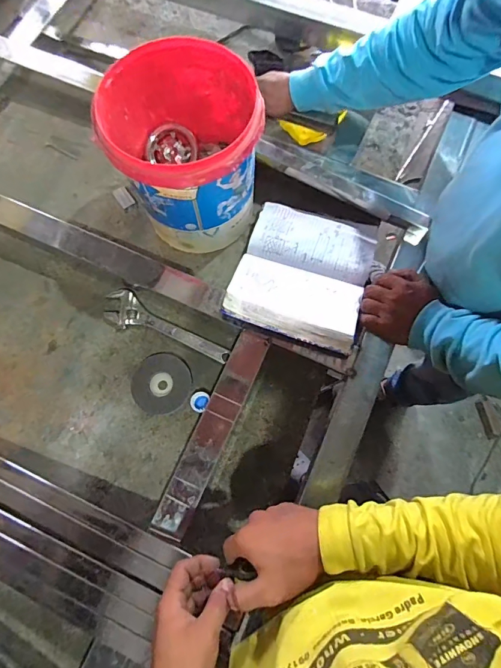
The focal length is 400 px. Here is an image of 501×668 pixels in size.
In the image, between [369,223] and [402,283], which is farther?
[369,223]

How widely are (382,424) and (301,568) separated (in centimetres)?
107.5

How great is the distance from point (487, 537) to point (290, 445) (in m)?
0.325

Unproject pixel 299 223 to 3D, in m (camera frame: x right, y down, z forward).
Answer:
(0.087, -0.195, 0.706)

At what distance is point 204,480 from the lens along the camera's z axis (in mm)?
573

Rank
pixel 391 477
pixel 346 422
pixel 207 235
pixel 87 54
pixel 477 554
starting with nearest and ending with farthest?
pixel 477 554
pixel 346 422
pixel 207 235
pixel 87 54
pixel 391 477

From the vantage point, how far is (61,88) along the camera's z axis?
0.831m

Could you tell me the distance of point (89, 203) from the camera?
0.759 metres

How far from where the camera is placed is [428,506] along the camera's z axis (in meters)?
0.386

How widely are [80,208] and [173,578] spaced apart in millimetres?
661

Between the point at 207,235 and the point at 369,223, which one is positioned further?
the point at 369,223

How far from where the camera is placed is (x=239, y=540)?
16.62 inches

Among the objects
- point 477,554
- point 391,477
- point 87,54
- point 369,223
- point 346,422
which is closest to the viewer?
point 477,554

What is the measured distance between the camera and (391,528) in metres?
0.377

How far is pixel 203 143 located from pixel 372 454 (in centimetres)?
109.5

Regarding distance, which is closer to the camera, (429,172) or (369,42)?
(369,42)

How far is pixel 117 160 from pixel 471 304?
53.4 centimetres

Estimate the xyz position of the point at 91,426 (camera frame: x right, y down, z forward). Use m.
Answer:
(-0.260, 0.150, 0.652)

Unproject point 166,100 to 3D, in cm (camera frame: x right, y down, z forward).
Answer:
(-13.5, -37.3, 63.8)

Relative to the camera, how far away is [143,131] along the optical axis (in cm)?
65.9

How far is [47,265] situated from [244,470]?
51.0 cm

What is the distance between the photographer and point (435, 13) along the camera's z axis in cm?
54.3

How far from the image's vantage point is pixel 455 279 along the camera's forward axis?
58.9cm
